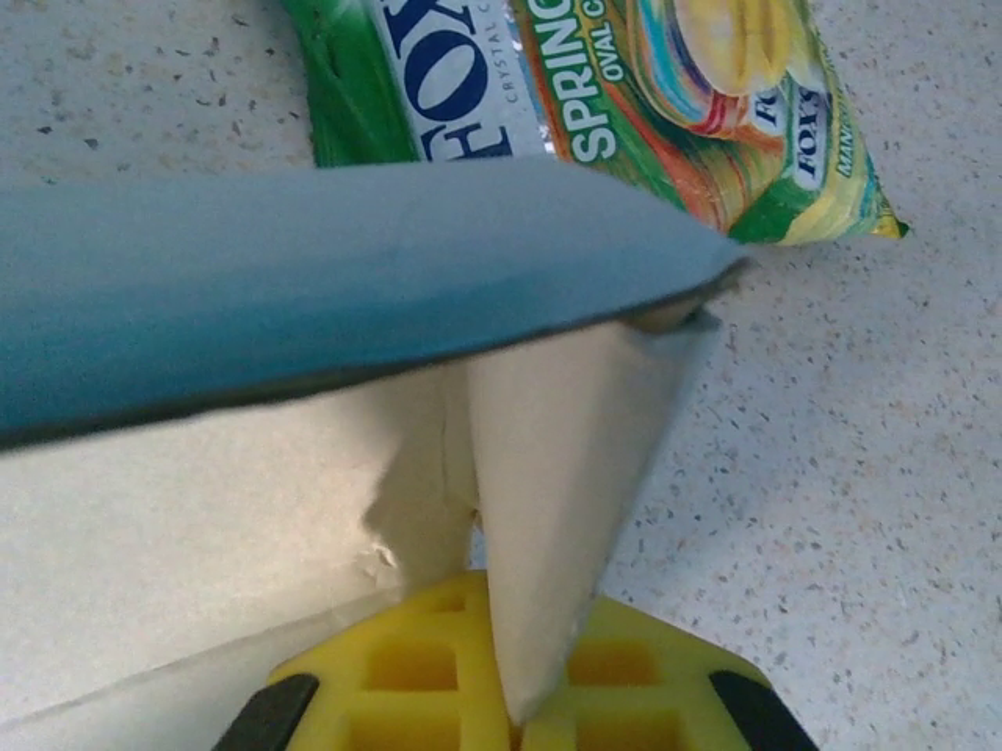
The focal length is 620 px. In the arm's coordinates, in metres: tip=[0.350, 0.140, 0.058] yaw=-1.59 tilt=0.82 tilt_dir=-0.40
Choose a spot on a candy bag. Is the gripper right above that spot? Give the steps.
Candy bag: pixel (708, 102)
Where the gripper would land: (434, 594)
Gap right in the picture: about 0.055 m
Gap up in the picture: about 0.113 m
Picture right, in the arm's axes = (cos(yaw), sin(yaw)) = (cos(-1.59), sin(-1.59)) = (-0.019, -1.000)
Picture up, in the arm's axes = (-sin(yaw), cos(yaw)) = (1.000, -0.019)
Move = gap right * picture right + gap up * picture up = 0.055 * (-0.019, -1.000) + 0.113 * (1.000, -0.019) = (0.112, -0.057) m
Goal = tip + move = (0.350, 0.140) + (0.112, -0.057) = (0.462, 0.083) m
Length of the move = sqrt(0.112^2 + (-0.057)^2) = 0.126 m
Lined up (within 0.02 m)? 0.126 >= 0.02, so no
